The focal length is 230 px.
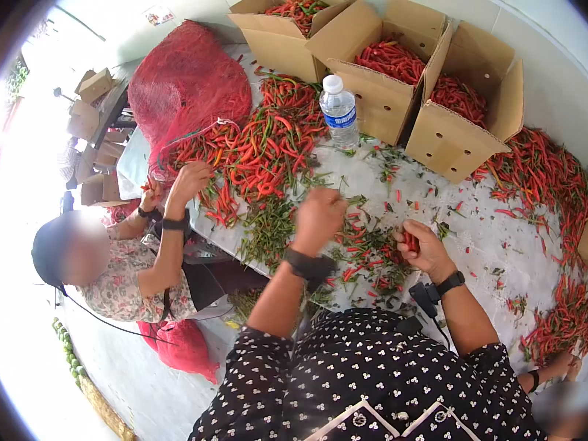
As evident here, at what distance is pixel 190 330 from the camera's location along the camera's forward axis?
1178mm

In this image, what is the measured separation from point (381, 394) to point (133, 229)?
0.902 metres

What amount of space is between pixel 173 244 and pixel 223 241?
12.9 centimetres

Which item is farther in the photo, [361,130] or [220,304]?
[220,304]

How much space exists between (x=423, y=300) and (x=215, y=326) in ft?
3.945

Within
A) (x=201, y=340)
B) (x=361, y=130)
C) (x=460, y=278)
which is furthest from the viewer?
(x=201, y=340)

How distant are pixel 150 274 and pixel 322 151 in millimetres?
541

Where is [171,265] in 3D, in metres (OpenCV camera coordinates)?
(-0.316, 0.109, 0.508)

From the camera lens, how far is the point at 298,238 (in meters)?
0.378

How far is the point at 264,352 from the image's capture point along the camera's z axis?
11.13 inches

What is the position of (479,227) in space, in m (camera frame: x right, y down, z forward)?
(0.435, 0.009, 0.400)

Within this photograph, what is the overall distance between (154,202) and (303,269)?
0.535 meters

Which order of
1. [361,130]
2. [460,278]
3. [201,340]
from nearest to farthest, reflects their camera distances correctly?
[460,278], [361,130], [201,340]

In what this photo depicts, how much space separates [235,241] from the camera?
54.2 centimetres

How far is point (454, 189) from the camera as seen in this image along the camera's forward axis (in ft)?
1.411

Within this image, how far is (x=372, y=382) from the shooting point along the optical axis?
17.2cm

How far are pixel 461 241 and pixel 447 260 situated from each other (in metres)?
0.133

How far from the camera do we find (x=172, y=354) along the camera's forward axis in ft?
3.441

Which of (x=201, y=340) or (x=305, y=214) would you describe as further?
(x=201, y=340)

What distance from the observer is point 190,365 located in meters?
1.076

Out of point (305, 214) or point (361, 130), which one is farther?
point (361, 130)

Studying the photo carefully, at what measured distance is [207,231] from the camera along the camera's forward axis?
1.858 feet

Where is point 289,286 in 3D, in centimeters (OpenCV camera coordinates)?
(-0.9, 10.8, 35.8)
